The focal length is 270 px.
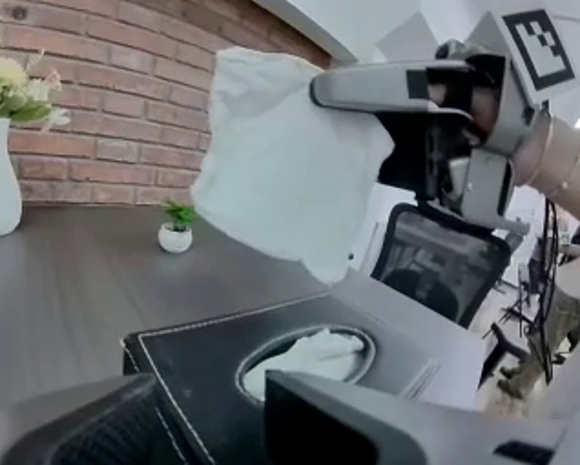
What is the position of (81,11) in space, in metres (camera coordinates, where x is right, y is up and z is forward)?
(-0.427, 0.522, 0.408)

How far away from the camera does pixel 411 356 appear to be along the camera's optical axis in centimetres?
20.3

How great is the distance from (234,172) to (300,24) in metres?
0.887

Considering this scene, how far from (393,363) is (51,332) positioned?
0.304m

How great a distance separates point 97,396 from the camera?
0.193ft

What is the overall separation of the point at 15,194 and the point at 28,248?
0.117m

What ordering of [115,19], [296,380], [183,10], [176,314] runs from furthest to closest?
[183,10], [115,19], [176,314], [296,380]

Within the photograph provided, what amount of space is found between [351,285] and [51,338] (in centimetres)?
54.2

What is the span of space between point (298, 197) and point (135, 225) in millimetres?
485

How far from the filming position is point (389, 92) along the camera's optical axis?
18.1 centimetres

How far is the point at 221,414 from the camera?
0.105 metres

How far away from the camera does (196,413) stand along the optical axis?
10.0 cm

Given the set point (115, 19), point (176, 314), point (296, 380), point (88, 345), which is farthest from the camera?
point (115, 19)

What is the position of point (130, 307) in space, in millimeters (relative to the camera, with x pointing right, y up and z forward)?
(-187, -91, 283)

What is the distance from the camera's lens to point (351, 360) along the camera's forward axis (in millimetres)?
174

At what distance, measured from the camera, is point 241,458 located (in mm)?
88

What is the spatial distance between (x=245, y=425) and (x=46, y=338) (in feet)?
0.744

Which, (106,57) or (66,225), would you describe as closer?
(66,225)

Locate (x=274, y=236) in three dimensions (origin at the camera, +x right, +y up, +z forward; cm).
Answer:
(-1.1, -0.3, 20.4)

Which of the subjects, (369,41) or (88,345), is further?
(369,41)

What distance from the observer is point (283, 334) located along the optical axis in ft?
0.590

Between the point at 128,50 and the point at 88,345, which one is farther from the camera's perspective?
the point at 128,50

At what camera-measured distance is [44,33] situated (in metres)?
0.366
